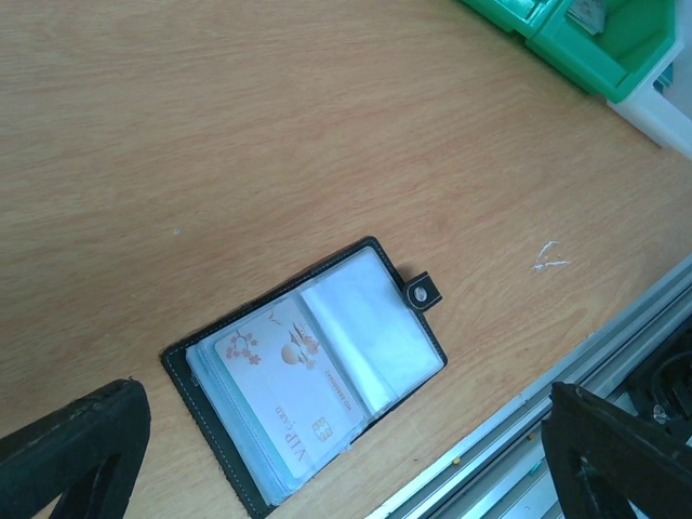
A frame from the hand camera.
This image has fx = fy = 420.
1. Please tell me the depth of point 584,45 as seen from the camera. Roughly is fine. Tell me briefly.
403 mm from the camera.
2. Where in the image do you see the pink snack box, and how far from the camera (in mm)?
There isn't a pink snack box in this view.
